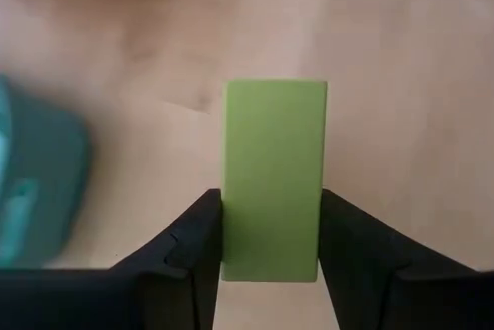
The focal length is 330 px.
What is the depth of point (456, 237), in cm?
17.3
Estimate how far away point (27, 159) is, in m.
0.155
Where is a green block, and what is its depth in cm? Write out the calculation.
Location: (276, 108)
Edge pixels: (269, 281), (276, 80)
Size in the image = √((276 - 269)² + (281 - 80)²) = 201 px
Actual size ≈ 5.9 cm
Distance from the camera = focal length · actual size / size in the image = 330 · 5.9 / 201 = 9.7 cm
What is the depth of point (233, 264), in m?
0.097
